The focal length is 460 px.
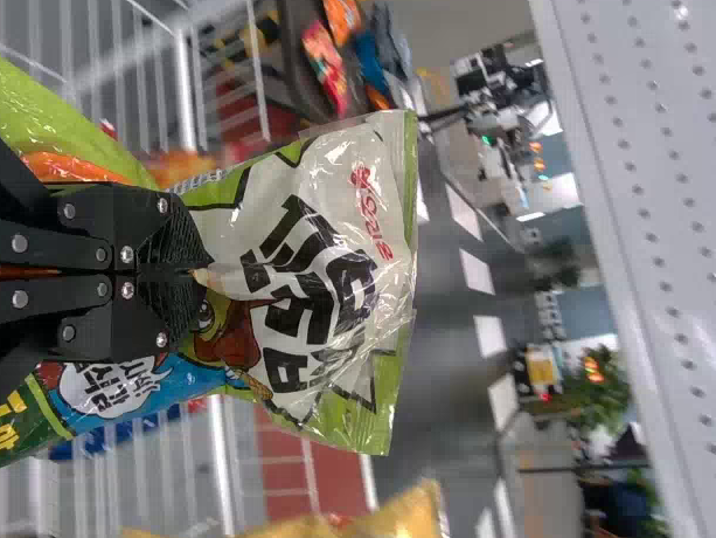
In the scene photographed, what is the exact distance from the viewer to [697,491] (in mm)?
256

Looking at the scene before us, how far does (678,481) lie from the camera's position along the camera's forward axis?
0.260 metres

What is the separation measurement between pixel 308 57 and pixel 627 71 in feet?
3.322

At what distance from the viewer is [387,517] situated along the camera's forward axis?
328 mm

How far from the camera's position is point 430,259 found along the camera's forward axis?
463.9 centimetres

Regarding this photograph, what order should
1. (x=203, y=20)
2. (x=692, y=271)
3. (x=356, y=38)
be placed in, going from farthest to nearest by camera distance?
(x=356, y=38) → (x=203, y=20) → (x=692, y=271)

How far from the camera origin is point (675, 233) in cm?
27.6

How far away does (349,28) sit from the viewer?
147.9 centimetres

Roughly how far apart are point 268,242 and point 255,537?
10.02 inches

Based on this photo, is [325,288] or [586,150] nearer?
[325,288]

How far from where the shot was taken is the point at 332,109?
126.5cm

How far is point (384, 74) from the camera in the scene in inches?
62.76

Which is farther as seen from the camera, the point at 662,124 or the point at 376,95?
the point at 376,95

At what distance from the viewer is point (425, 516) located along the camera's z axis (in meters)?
0.332

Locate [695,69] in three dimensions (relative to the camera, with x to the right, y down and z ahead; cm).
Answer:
(20.9, -12.4, 28.1)

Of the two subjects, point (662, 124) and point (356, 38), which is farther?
point (356, 38)

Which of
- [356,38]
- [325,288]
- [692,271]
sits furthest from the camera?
[356,38]

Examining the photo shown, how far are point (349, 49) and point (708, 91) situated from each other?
1.376 meters

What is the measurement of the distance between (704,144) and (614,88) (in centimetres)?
6.5

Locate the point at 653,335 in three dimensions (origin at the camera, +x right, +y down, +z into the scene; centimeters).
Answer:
(17.8, 4.0, 27.4)

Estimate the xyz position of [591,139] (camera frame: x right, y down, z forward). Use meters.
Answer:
(0.155, -0.086, 0.302)

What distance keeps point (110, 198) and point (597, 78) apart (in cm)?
30.9

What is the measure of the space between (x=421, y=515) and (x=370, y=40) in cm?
156.1
